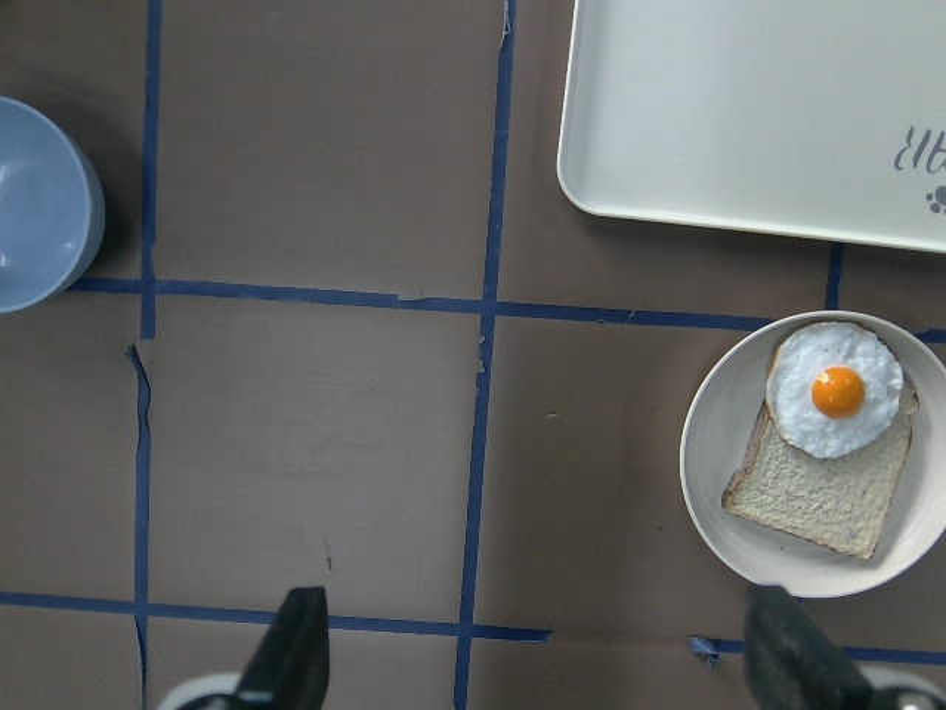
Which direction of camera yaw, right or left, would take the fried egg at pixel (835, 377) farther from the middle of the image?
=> left
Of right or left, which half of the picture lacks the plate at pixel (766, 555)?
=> left
